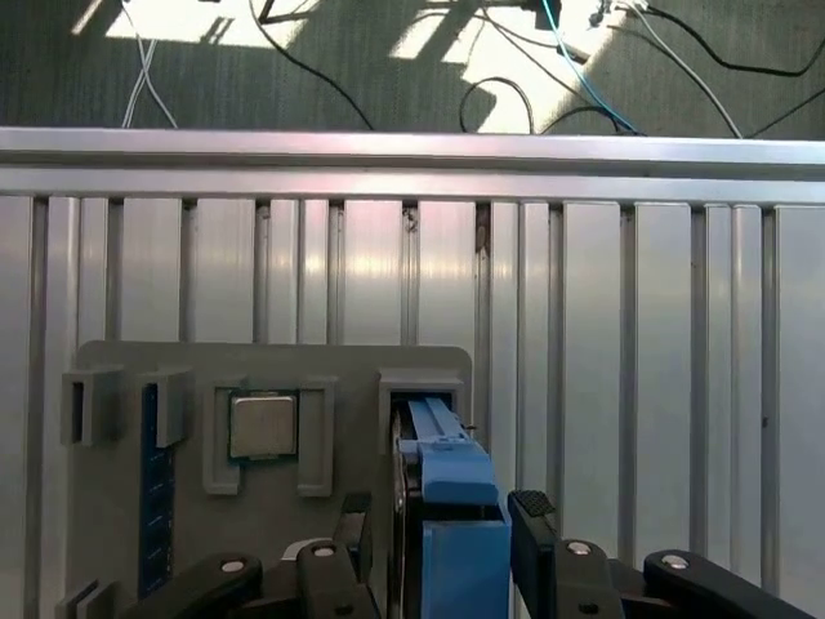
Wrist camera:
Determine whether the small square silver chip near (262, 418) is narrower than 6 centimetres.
yes
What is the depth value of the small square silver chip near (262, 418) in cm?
25.5
